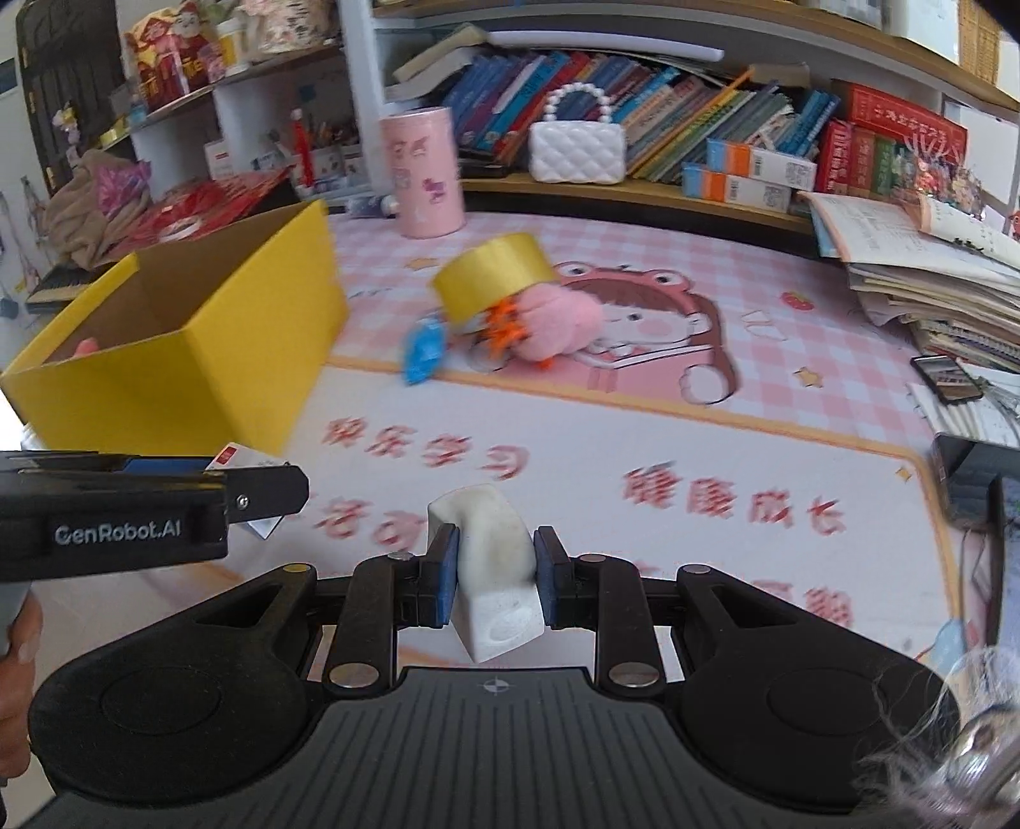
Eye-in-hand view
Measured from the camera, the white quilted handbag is 54.0 cm away.
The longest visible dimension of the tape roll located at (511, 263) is 8.0 cm.
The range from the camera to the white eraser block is 12.0 cm.
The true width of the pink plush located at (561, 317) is 4.7 cm.
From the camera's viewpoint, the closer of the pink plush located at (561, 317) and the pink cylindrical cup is the pink plush.
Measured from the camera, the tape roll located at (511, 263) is 31.1 cm away.
